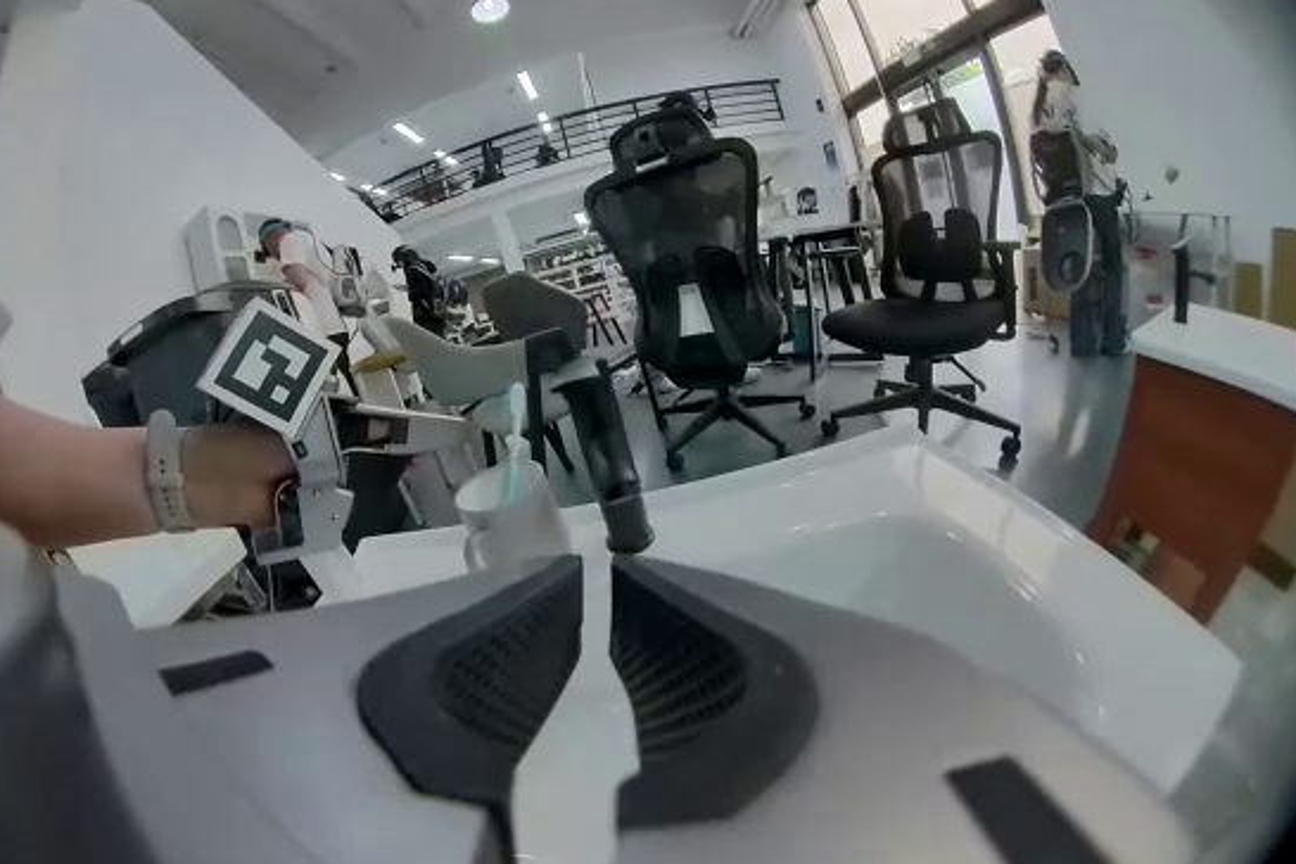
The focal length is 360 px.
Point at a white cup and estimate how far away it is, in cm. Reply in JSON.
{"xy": [509, 530], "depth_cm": 26.5}
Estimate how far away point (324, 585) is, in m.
0.265
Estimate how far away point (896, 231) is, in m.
1.022
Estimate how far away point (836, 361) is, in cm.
176.3
